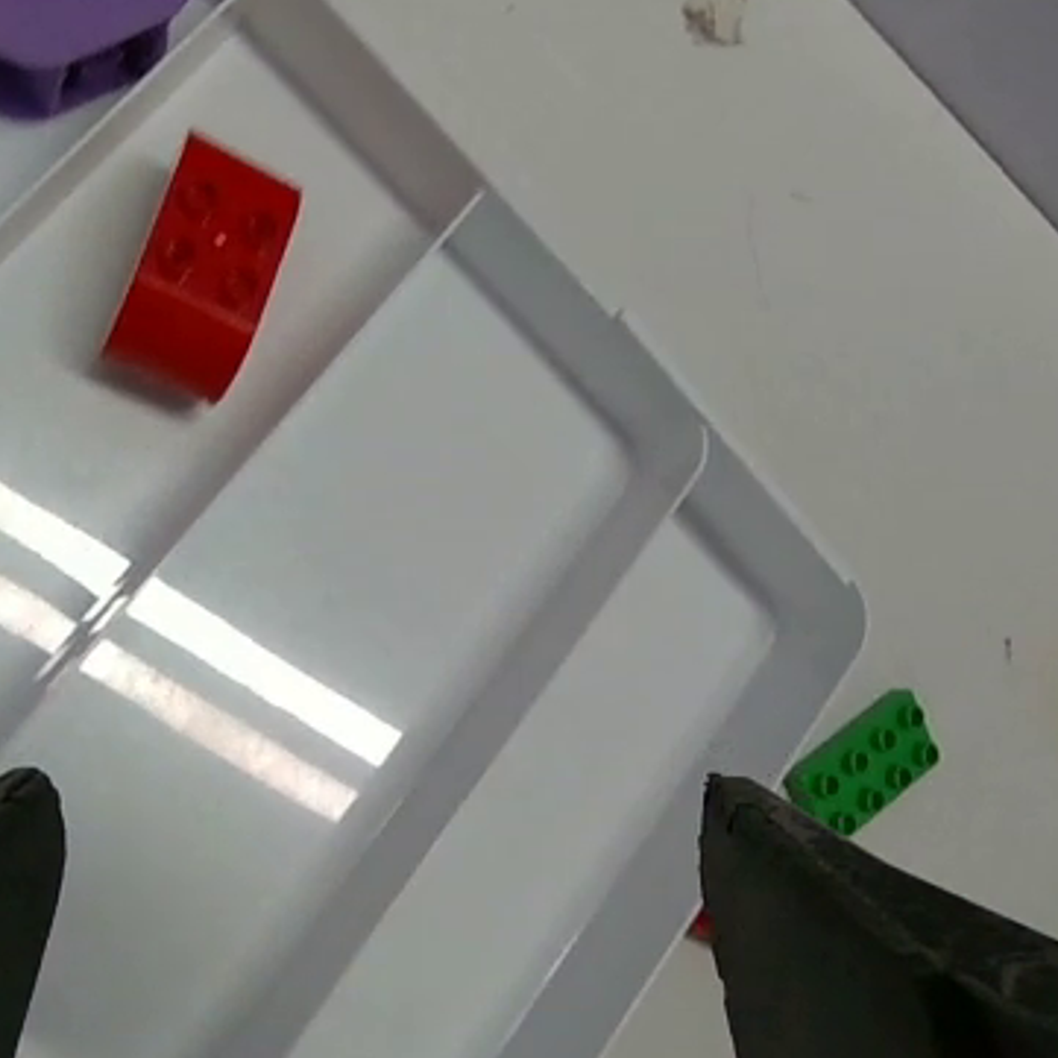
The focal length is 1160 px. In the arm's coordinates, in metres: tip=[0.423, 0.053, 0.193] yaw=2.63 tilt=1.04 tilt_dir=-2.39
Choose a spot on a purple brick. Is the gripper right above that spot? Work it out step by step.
Purple brick: pixel (65, 21)
Where the gripper would land: (97, 776)
Gap right in the picture ≈ -0.022 m
Gap up in the picture ≈ 0.182 m
Picture right, in the arm's axes = (cos(yaw), sin(yaw)) = (cos(2.63), sin(2.63)) = (-0.872, 0.490)
Picture up, in the arm's axes = (-sin(yaw), cos(yaw)) = (-0.490, -0.872)
Move = gap right × picture right + gap up × picture up = -0.022 × (-0.872, 0.490) + 0.182 × (-0.490, -0.872) = (-0.070, -0.169) m
Target = tip + move = (0.423, 0.053) + (-0.070, -0.169) = (0.353, -0.116) m
Length of the move = √((-0.070)² + (-0.169)²) = 0.183 m
Lined up (within 0.02 m)? 0.183 ≥ 0.02, so no
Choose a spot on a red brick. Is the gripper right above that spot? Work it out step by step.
Red brick: pixel (203, 262)
Where the gripper would land: (97, 776)
Gap right in the picture ≈ 0.012 m
Gap up in the picture ≈ 0.126 m
Picture right, in the arm's axes = (cos(yaw), sin(yaw)) = (cos(2.63), sin(2.63)) = (-0.872, 0.490)
Picture up, in the arm's axes = (-sin(yaw), cos(yaw)) = (-0.490, -0.872)
Move = gap right × picture right + gap up × picture up = 0.012 × (-0.872, 0.490) + 0.126 × (-0.490, -0.872) = (-0.072, -0.104) m
Target = tip + move = (0.423, 0.053) + (-0.072, -0.104) = (0.351, -0.051) m
Length of the move = √((-0.072)² + (-0.104)²) = 0.126 m
Lined up (within 0.02 m)? 0.126 ≥ 0.02, so no
